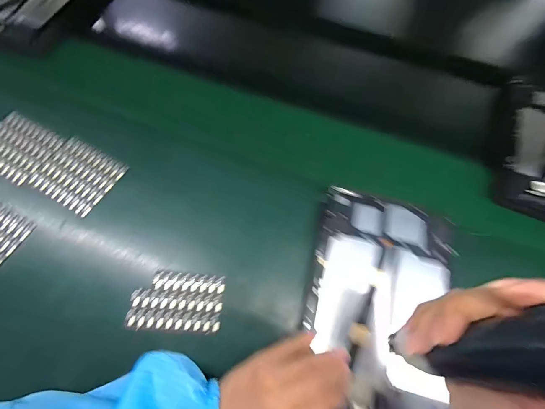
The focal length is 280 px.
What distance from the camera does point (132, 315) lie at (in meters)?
0.305

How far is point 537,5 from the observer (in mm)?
806

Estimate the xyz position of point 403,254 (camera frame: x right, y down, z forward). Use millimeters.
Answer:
(150, 57, 319)

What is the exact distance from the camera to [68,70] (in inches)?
24.56

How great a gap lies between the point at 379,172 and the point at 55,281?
496mm

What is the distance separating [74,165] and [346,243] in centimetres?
37.2

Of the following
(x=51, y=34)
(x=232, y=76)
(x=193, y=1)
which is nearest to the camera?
(x=51, y=34)

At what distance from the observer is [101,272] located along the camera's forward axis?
1.047 feet

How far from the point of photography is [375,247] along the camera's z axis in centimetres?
32.1

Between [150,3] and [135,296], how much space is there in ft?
2.534

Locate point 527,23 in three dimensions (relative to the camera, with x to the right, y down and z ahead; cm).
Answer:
(77.3, -55.0, 83.9)

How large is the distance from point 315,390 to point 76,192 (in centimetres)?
36.3

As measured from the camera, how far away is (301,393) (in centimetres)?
23.2

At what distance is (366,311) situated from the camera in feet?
0.973

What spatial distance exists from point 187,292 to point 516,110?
0.546 meters

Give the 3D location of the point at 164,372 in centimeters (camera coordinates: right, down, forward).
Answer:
(-9.1, 14.2, 23.4)

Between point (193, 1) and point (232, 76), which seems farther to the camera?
point (232, 76)

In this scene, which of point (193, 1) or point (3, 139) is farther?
point (193, 1)

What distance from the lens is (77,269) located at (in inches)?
12.39

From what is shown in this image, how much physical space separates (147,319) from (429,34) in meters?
1.213

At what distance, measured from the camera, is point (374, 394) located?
10.48 inches

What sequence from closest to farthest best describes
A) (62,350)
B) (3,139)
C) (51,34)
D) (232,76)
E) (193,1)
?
1. (62,350)
2. (3,139)
3. (51,34)
4. (193,1)
5. (232,76)

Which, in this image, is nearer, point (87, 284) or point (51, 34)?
point (87, 284)
